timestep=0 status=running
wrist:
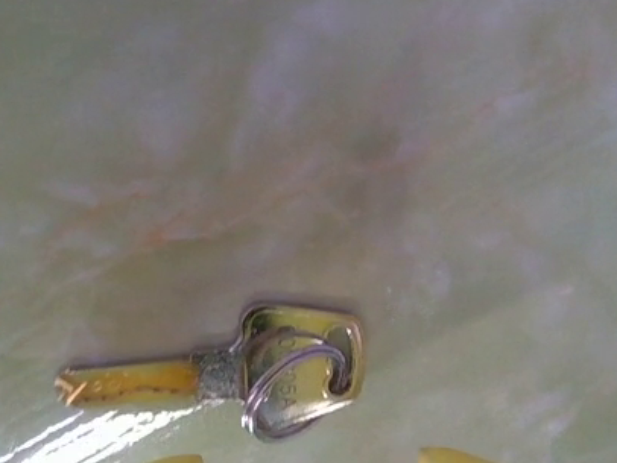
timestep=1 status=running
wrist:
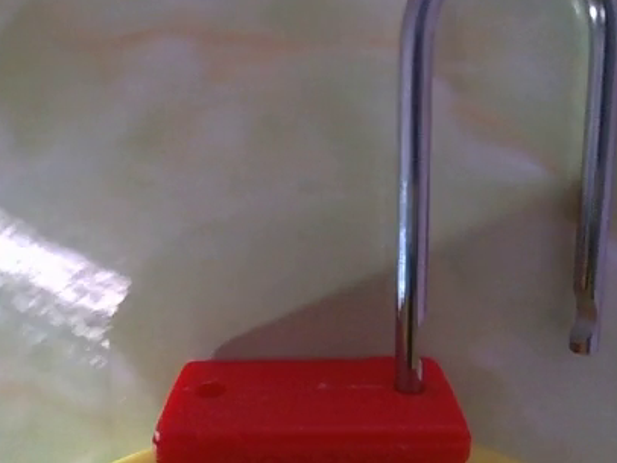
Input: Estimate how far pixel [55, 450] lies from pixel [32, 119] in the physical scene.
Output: Approx. 5 centimetres.
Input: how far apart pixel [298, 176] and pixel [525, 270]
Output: Approx. 4 centimetres.
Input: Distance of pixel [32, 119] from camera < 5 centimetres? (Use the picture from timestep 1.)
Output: No.
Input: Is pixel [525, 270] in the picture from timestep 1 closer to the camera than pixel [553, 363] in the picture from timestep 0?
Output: Yes.
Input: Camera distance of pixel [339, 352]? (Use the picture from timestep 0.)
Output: Approx. 11 centimetres.
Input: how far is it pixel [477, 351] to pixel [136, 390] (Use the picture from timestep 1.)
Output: Approx. 5 centimetres.
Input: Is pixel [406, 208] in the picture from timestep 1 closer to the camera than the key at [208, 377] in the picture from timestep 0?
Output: Yes.
